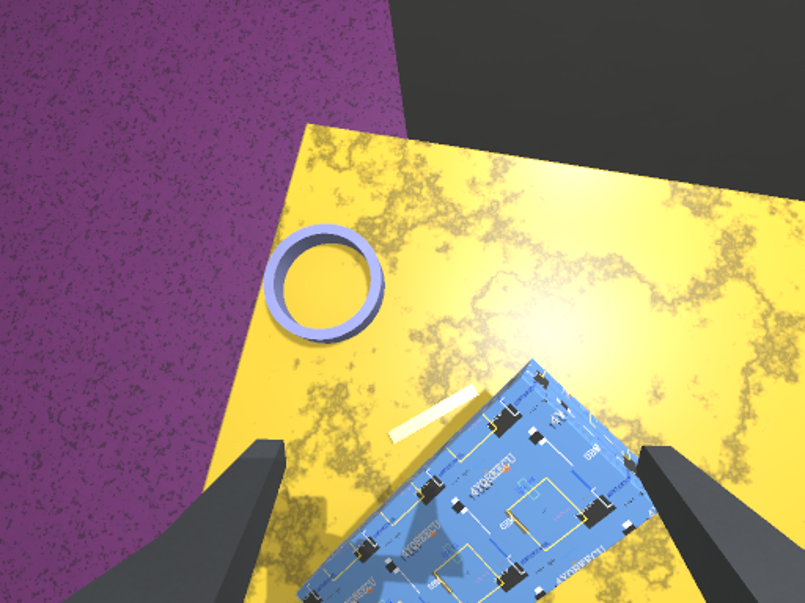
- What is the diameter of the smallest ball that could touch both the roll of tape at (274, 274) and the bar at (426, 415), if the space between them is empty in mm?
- Approx. 78 millimeters
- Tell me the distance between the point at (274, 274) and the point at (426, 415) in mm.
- Approx. 159 millimeters
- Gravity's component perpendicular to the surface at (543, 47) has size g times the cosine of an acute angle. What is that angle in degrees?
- Approx. 90 degrees
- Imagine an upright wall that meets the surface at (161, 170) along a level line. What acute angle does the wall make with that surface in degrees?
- Approx. 90 degrees
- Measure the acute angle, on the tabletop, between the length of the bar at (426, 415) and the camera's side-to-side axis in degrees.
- Approx. 29 degrees
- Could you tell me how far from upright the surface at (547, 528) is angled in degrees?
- Approx. 65 degrees
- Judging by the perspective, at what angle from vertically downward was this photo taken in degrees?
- Approx. 13 degrees
